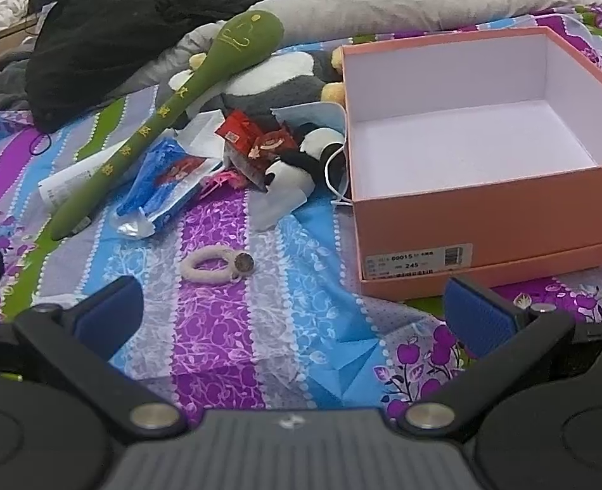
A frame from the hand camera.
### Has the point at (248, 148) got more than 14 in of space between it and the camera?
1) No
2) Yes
2

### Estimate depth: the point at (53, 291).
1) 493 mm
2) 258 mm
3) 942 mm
1

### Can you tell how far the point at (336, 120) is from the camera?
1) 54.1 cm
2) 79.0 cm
1

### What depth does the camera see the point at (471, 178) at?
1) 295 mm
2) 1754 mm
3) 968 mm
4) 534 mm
4

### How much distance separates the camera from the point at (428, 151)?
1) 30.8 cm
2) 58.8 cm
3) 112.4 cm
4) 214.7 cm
2

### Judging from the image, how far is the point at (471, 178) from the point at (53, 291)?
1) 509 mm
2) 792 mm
1

